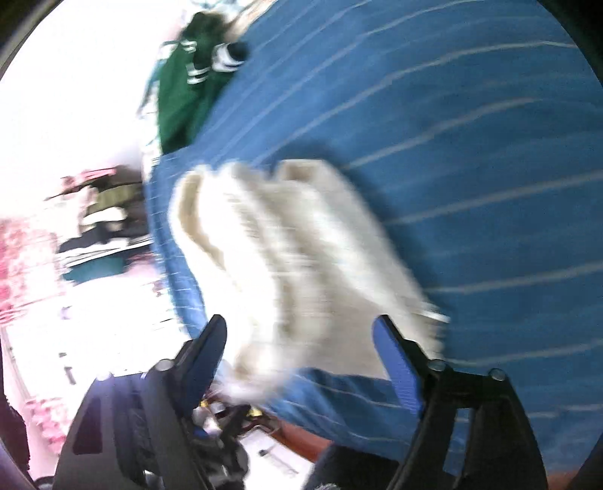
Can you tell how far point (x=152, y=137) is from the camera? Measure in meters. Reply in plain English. Seen from the camera, point (x=152, y=137) lies at a depth of 0.82 m.
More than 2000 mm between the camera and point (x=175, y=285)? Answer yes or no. No
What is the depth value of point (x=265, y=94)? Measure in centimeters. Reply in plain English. In this image, the depth of point (x=265, y=94) is roughly 30 cm.
